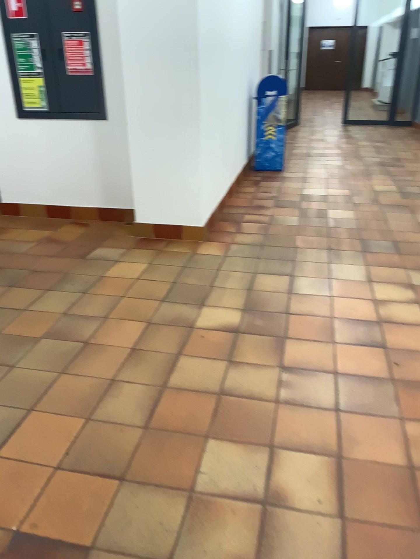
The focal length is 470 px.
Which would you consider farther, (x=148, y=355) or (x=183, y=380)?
(x=148, y=355)

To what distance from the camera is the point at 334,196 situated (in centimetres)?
477

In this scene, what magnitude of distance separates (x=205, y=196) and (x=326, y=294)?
130cm

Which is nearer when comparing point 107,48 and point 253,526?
point 253,526

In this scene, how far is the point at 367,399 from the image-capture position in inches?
78.1

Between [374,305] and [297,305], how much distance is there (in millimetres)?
443

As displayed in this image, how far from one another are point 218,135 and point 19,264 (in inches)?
72.2

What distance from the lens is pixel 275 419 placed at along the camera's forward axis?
1887 mm

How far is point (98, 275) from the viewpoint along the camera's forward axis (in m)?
3.13

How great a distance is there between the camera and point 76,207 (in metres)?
4.18

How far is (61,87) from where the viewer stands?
3.73 meters

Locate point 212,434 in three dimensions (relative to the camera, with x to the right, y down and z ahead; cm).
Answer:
(1, 63, 181)

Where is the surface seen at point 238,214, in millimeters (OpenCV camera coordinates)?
(269, -545, 4270)

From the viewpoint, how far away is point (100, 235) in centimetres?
382

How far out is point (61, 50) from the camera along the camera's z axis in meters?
3.61

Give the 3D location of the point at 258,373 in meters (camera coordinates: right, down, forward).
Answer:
(0.23, 0.46, 2.16)

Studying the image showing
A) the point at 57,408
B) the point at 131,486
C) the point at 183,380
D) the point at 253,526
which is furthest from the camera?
the point at 183,380

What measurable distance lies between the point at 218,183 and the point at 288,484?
9.59ft

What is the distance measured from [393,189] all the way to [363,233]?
1.48m

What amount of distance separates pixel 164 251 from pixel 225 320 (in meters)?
1.08

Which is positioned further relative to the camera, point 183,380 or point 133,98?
point 133,98

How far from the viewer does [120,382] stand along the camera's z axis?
6.91ft

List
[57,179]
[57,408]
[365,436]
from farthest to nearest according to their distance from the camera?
[57,179]
[57,408]
[365,436]
